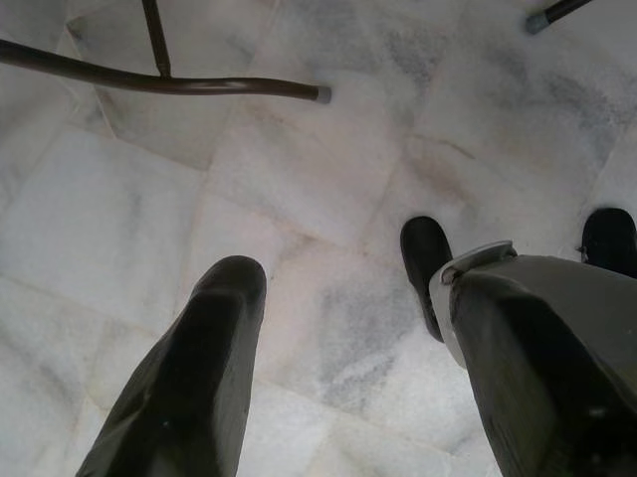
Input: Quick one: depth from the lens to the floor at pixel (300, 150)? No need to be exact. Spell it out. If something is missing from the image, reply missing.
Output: Sixty-two centimetres.
